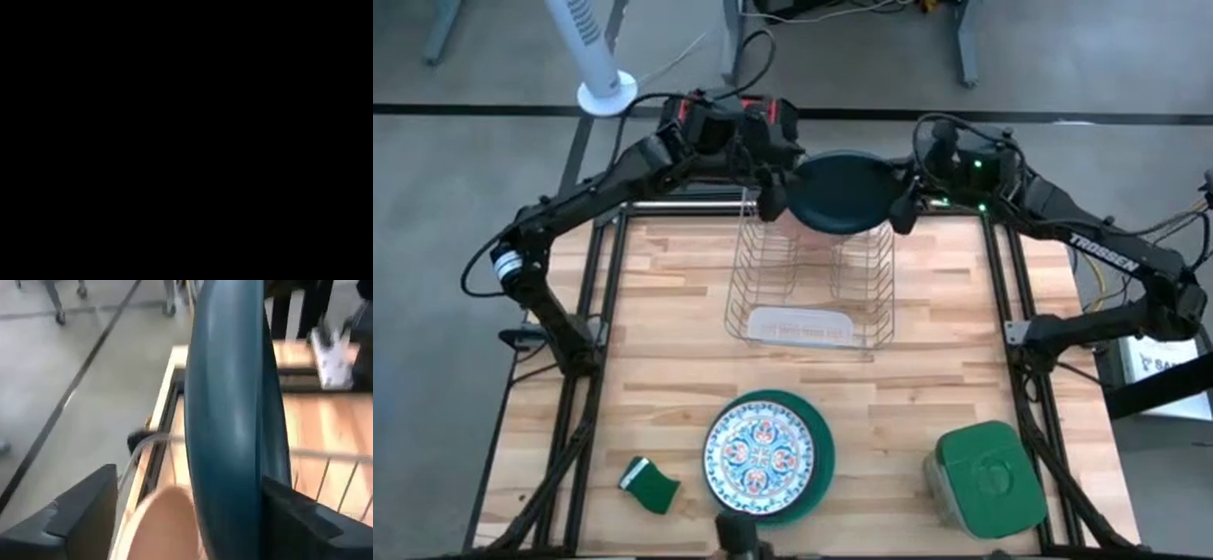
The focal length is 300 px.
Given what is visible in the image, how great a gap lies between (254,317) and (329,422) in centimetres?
53.5

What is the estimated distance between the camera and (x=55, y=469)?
162.2cm

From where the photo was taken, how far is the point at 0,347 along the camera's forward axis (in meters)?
2.723

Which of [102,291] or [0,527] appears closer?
[0,527]

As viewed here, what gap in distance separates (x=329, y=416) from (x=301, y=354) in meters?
0.187

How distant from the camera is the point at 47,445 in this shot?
69.55 inches

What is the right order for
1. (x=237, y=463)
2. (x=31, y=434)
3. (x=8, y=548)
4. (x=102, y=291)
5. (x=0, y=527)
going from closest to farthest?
(x=8, y=548)
(x=237, y=463)
(x=0, y=527)
(x=31, y=434)
(x=102, y=291)

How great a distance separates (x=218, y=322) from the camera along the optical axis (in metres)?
0.086

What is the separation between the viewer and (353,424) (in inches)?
21.91

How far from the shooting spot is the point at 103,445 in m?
1.711

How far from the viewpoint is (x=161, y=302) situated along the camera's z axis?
9.430ft

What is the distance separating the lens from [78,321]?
2.881 m

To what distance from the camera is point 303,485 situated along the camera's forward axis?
19.10 inches

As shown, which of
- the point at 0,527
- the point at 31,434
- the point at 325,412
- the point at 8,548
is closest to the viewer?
the point at 8,548

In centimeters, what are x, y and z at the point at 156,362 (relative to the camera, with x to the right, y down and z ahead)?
(-22.8, -42.4, 221.7)

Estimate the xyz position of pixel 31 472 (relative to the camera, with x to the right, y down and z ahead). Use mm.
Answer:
(-895, 305, 1626)

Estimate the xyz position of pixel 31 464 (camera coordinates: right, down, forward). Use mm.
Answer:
(-925, 264, 1671)

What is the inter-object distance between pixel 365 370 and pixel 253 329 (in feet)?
1.903

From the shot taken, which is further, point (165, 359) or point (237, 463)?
point (165, 359)

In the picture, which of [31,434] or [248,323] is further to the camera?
[31,434]

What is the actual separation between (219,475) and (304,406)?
56.0 cm

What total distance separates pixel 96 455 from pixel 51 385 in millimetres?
873

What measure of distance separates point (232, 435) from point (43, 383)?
244.3 cm
